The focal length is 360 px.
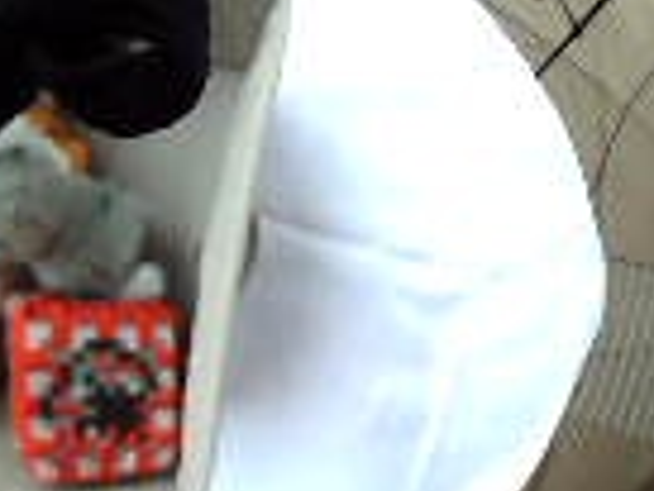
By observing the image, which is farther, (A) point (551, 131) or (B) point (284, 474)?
(A) point (551, 131)

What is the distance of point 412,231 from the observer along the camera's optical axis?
39.3cm

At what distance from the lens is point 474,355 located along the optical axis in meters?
0.42

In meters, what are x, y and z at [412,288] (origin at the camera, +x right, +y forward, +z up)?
(0.095, 0.393, -0.048)

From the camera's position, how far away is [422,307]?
15.64 inches

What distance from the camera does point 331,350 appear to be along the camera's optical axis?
14.27 inches

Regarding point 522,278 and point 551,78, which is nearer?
point 522,278

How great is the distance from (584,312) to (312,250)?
0.48m

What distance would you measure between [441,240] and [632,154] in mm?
2905

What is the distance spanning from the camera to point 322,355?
0.36m

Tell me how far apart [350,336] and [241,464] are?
17.7 centimetres

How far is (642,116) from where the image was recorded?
2248 millimetres

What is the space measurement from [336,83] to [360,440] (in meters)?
0.39

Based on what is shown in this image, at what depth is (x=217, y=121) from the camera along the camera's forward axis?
29.7 centimetres

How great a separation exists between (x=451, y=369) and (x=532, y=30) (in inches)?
87.32

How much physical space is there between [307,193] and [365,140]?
8.7 centimetres

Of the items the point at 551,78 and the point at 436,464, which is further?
the point at 551,78

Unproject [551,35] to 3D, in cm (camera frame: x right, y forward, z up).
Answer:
(139.9, 179.7, 131.3)

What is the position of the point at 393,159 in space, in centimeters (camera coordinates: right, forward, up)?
(7.3, 38.5, 9.4)

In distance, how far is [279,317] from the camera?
0.35m

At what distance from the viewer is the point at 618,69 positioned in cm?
211.1

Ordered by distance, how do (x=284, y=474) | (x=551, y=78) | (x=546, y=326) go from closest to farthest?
1. (x=284, y=474)
2. (x=546, y=326)
3. (x=551, y=78)

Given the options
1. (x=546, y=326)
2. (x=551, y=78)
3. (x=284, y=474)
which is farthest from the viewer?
(x=551, y=78)
